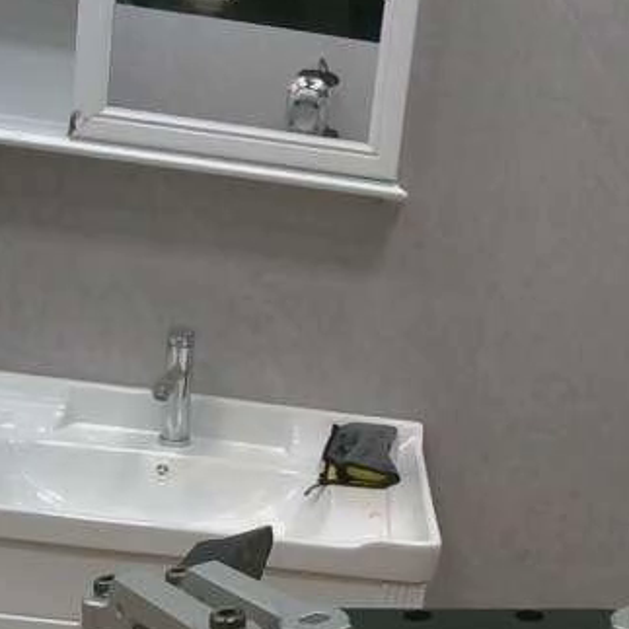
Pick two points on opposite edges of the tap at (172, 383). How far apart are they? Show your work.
Actual size ≈ 19.3 cm
Endpoints: (170, 445), (174, 328)
Size in pixels = √((174 - 170)² + (445 - 328)²) = 117 px
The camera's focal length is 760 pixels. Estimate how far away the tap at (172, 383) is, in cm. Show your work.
Depth = focal length · actual size / size in pixels = 760 · 19.3 / 117 = 125.4 cm
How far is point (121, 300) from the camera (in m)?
1.252
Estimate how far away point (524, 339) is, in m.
1.307
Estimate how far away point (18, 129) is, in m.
1.095
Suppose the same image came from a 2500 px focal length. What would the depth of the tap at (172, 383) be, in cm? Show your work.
Depth = focal length · actual size / size in pixels = 2500 · 19.3 / 117 = 412.4 cm
